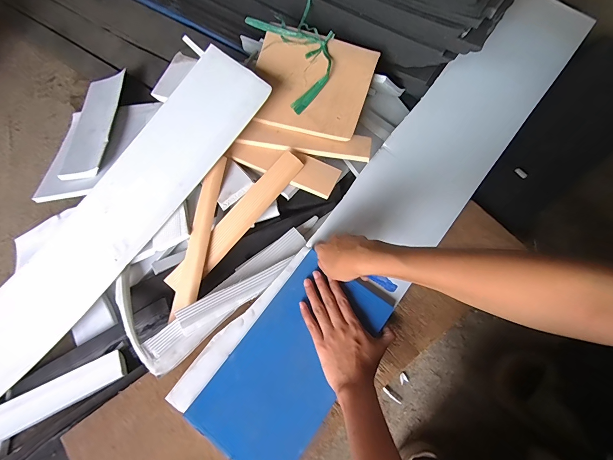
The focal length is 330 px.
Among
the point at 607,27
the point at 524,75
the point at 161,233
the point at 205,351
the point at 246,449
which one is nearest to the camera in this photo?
the point at 246,449

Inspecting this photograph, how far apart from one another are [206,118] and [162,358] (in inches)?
14.66

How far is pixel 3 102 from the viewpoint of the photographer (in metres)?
0.783

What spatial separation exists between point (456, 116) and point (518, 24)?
258 mm

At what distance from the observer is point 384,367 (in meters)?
0.483

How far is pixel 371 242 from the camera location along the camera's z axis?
0.399 metres

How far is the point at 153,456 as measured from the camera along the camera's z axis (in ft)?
1.432

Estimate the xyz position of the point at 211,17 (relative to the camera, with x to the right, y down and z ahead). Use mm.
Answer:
(-236, -527, 823)

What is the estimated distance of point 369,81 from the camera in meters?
0.542

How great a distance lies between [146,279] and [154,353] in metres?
0.126

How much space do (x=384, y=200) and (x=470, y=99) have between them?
0.246m

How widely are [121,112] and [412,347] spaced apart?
0.727 meters

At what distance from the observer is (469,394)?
0.521 m

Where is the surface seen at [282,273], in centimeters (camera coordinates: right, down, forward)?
(-3.7, 6.7, 50.9)

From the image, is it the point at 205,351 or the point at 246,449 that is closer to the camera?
the point at 246,449

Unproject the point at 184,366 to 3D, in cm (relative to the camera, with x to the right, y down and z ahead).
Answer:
(-17.8, 19.9, 48.3)

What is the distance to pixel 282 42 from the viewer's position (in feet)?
1.834

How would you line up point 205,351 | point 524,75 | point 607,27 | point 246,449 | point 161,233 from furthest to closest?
point 607,27
point 524,75
point 161,233
point 205,351
point 246,449

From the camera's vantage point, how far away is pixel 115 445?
1.448 ft

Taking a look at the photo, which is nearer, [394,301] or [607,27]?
[394,301]

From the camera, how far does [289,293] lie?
0.493m

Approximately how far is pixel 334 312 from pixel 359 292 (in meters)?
0.051
